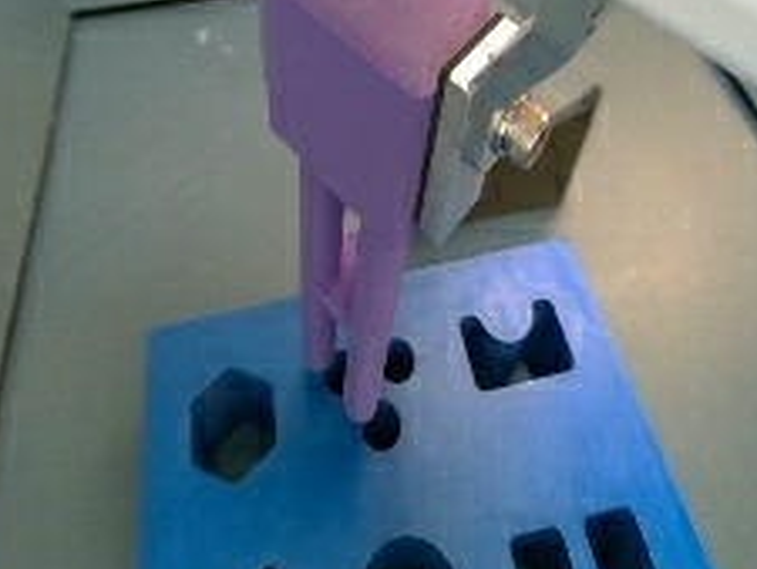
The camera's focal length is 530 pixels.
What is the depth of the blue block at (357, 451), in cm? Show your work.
Actual size ≈ 22.8 cm
Opposite edges: (146, 451), (657, 451)
Apparent size = 657 - 146 = 511 px
Distance from the camera = focal length * actual size / apparent size = 530 * 22.8 / 511 = 23.6 cm
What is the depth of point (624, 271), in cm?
33.5
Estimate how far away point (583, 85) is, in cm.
41.9
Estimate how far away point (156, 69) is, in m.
0.44
